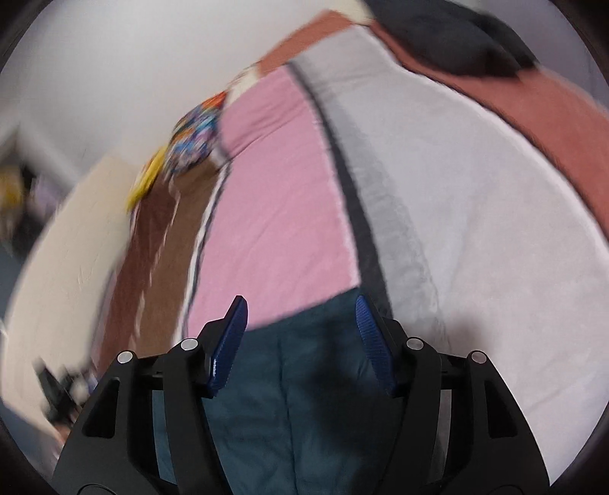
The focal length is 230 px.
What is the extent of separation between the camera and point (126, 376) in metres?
0.046

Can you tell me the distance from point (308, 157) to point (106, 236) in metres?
1.211

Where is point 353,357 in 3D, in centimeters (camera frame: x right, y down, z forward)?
(4.8, 10.4, 18.8)

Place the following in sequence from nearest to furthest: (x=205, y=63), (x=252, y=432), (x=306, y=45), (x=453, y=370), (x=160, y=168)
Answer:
(x=453, y=370) < (x=252, y=432) < (x=306, y=45) < (x=205, y=63) < (x=160, y=168)

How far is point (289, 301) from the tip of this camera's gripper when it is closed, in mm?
154

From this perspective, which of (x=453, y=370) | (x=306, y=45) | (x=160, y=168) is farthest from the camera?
(x=160, y=168)

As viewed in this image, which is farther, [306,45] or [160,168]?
[160,168]

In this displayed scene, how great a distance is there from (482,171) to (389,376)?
28.4 cm

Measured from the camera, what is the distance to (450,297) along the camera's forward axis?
0.578 feet

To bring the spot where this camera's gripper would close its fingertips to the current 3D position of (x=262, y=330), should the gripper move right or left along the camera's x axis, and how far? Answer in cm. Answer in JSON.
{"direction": "left", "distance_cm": 4.8}

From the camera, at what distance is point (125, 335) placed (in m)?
0.529

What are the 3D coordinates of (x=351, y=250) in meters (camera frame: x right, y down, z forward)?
(0.059, 0.010, 0.269)

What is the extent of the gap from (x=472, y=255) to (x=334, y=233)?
6.76 inches

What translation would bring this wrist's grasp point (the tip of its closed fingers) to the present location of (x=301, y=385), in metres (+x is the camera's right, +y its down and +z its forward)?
(-0.001, 0.100, 0.060)

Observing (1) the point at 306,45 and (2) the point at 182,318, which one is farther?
(1) the point at 306,45

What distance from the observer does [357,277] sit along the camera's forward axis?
0.245 metres

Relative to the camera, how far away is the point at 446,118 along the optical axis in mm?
296

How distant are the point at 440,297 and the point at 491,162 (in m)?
0.197

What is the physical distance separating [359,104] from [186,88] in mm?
968

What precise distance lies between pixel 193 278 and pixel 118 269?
65.1cm

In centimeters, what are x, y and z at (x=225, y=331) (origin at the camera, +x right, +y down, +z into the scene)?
(-2.9, 3.4, 8.0)

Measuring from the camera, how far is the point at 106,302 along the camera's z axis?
2.217 ft

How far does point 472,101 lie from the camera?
10.97 inches

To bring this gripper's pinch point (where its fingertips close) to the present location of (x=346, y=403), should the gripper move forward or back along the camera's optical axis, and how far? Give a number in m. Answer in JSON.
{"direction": "forward", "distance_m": 0.030}

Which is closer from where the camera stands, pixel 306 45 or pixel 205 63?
pixel 306 45

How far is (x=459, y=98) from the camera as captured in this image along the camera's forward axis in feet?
0.992

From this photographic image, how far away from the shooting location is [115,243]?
0.986 metres
